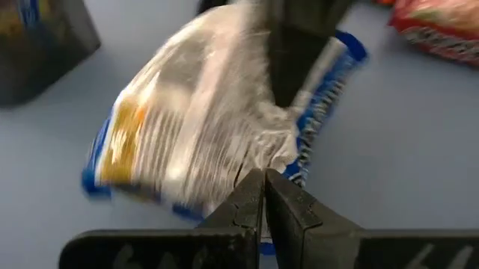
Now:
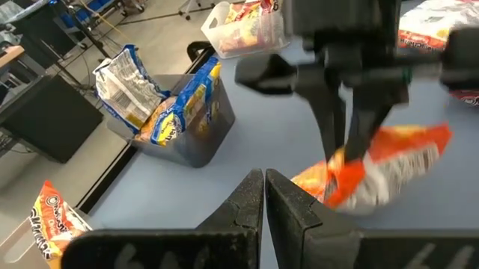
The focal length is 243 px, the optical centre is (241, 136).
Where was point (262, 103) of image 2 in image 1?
[147, 33]
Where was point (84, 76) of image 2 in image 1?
out of view
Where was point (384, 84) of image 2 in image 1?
moved
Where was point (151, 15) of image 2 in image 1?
out of view
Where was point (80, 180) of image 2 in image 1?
out of view
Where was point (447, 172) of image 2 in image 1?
[387, 121]
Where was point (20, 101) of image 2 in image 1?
out of view
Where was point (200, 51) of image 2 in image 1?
out of view
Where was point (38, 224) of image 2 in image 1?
out of view
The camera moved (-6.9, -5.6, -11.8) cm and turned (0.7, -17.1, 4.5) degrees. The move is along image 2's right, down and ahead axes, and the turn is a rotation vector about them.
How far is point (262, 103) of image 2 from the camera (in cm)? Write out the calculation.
In image 1: (147, 33)
Lens distortion: small
With the camera's turn undone = (147, 33) rotated by (-0.7, 17.1, -4.5) degrees = (217, 48)
Disparity in y = 48 - 103 = -55 px
Pixels from centre = 48 - 136 = -88 px
Depth = (focal length × move down - pixels from centre × move ahead) / disparity = (243 × (-5.6) - (-88) × (-11.8)) / (-55) = (-1360.8 - 1038.4) / (-55) = -2399.2 / (-55) = 43.6 cm
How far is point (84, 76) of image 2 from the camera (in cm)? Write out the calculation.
In image 1: out of view, so can't triangulate
Depth ≈ 321.0 cm
